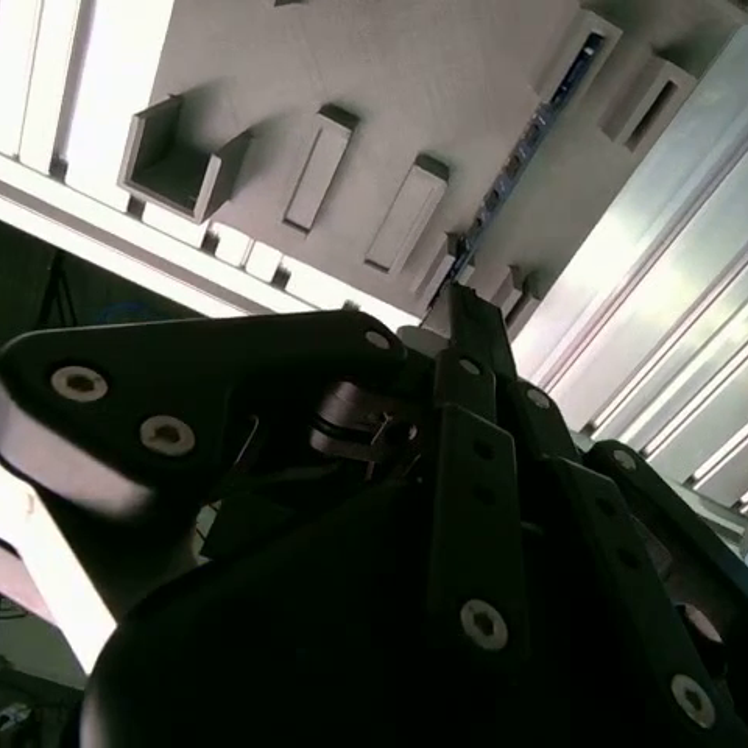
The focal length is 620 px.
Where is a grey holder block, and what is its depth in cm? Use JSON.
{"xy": [165, 172], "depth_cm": 27.7}
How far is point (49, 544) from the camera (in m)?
0.074
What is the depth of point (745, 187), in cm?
28.5
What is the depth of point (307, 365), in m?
0.103
